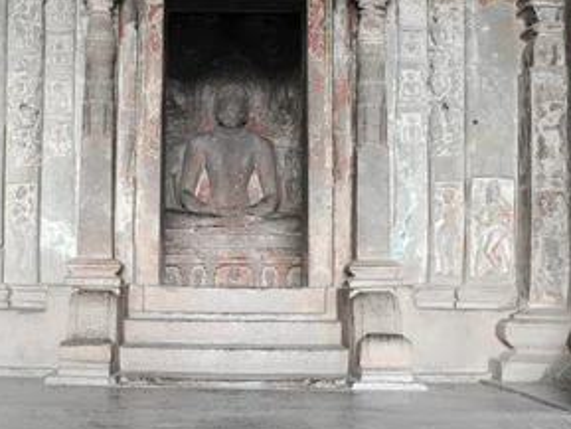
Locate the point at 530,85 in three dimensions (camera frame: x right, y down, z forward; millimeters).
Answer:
(1544, -811, 7440)

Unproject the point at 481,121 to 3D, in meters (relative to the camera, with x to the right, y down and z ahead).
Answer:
(1.27, -0.60, 7.66)

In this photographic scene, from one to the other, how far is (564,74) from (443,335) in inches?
71.1

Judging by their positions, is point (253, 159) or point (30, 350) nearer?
point (30, 350)

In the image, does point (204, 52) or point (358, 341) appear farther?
point (204, 52)

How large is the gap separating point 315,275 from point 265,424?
9.97 ft

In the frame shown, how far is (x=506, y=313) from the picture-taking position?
7491 millimetres

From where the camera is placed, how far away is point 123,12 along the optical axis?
301 inches

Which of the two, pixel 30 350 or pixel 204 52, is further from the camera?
pixel 204 52

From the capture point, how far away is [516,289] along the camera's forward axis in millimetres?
7567

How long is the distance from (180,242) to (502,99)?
268 cm

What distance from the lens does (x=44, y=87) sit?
24.8 feet

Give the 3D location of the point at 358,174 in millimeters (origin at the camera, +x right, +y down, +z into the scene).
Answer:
(457, -248, 7365)

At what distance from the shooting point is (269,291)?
295 inches

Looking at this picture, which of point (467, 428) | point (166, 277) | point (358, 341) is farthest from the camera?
point (166, 277)

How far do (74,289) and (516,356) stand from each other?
273 cm

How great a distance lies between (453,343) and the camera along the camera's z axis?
7504mm

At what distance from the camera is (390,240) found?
292 inches

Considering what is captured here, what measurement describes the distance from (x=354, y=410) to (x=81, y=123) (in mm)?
2989

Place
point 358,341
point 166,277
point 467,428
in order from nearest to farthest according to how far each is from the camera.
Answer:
1. point 467,428
2. point 358,341
3. point 166,277

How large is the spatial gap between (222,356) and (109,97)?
5.81ft

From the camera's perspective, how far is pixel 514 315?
7351 millimetres

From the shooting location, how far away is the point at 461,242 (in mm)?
7643
